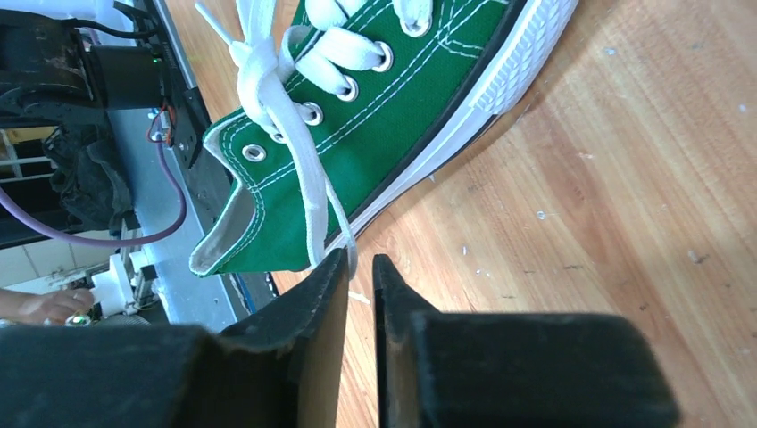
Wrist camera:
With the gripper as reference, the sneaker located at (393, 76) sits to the right.
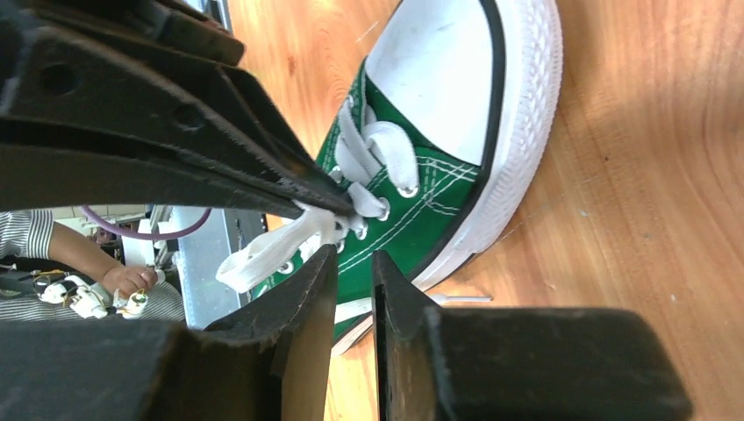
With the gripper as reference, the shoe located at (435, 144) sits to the right.
